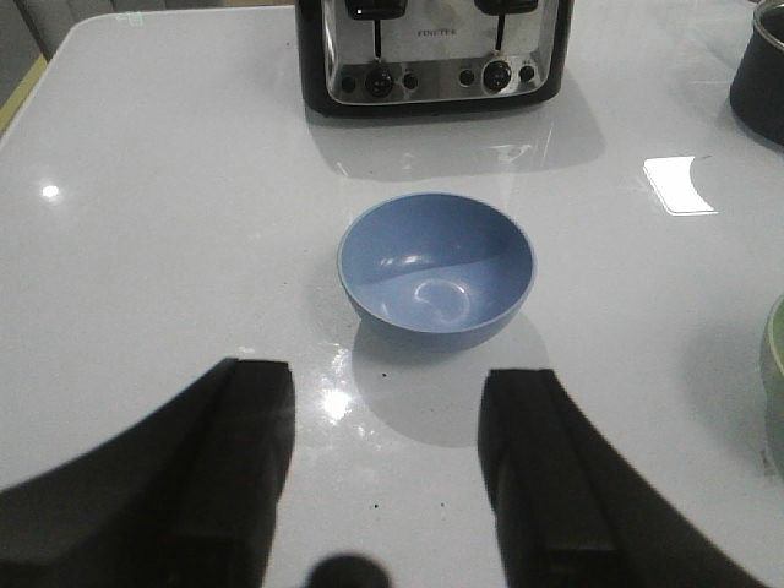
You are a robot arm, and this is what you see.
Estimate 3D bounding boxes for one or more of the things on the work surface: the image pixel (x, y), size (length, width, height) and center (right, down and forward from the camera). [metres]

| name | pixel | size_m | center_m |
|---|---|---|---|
| blue bowl | [437, 272] | [0.132, 0.129, 0.059] | [0.029, -0.009, 0.427] |

